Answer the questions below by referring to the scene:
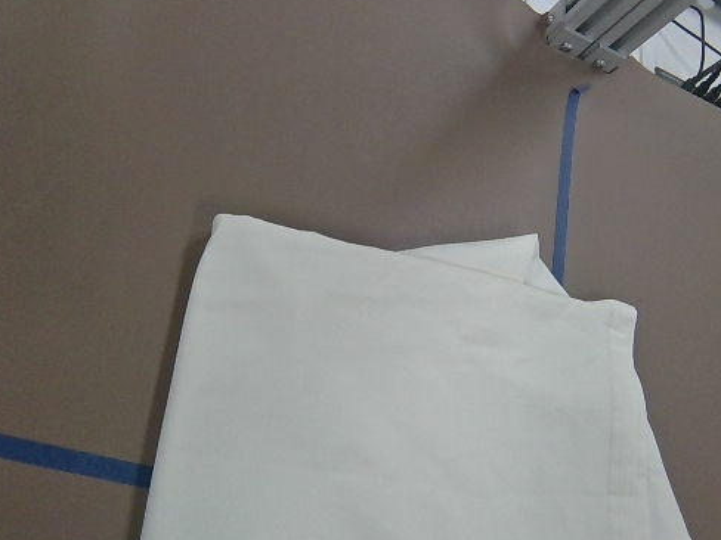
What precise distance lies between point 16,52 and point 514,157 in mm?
320

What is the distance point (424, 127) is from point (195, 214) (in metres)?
0.171

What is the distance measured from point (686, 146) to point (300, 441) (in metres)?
0.415

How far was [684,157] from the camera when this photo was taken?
0.562m

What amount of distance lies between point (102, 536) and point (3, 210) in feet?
0.544

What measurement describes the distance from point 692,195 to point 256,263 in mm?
372

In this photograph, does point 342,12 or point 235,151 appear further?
point 342,12

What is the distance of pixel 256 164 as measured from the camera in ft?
1.348

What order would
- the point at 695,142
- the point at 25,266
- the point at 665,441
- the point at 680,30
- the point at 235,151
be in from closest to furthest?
the point at 25,266 < the point at 235,151 < the point at 665,441 < the point at 695,142 < the point at 680,30

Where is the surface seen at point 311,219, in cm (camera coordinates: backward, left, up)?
(-41.4, 3.0, 3.1)

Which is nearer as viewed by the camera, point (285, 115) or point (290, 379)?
point (290, 379)

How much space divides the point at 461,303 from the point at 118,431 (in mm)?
212

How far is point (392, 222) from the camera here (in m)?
0.435

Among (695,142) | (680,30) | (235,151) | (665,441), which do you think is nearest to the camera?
(235,151)

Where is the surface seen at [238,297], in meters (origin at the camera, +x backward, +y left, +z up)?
(-0.381, 0.067, -0.015)

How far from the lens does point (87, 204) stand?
14.46 inches

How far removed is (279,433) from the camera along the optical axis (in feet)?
1.204

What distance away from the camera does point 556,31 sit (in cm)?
52.6

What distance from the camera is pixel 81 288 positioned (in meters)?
0.353

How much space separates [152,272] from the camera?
36.9 centimetres

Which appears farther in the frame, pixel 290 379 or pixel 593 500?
pixel 593 500

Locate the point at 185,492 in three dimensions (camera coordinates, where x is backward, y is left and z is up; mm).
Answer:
(-340, 85, -108)

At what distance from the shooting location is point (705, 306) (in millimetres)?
518
